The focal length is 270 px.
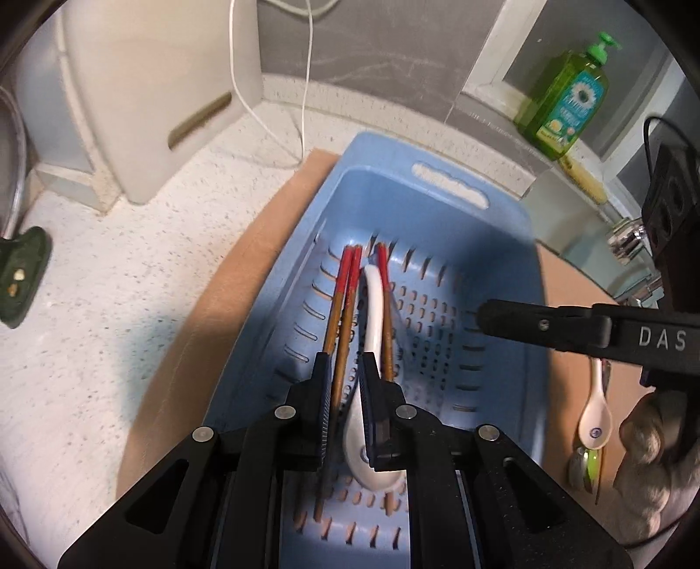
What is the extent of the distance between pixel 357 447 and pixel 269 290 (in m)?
0.10

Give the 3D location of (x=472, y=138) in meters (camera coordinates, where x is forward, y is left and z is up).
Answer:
(0.327, -0.189, 0.229)

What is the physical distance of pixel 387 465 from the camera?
6.4 cm

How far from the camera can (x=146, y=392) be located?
147 mm

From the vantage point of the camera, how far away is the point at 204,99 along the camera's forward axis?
0.746 feet

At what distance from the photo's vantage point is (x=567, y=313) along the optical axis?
3.15 inches

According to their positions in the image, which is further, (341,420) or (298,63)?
(298,63)

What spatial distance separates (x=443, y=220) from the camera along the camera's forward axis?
0.20 meters

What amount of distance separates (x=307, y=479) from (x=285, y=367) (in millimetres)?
79

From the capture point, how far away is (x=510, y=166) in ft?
1.09

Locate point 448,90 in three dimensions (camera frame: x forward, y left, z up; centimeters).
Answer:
(28.0, -14.2, 28.0)

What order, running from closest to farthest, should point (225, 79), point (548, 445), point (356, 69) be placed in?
point (548, 445) → point (225, 79) → point (356, 69)

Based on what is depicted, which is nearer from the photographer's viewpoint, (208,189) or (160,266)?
(160,266)

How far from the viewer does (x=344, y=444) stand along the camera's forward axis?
14.4cm

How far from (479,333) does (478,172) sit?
28.7 cm

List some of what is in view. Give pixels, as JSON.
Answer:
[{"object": "green dish-soap bottle", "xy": [564, 96]}, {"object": "speckled stone countertop", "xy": [109, 306]}]

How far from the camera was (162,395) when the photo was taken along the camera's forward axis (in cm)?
14.9

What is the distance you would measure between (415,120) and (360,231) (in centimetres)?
23.8
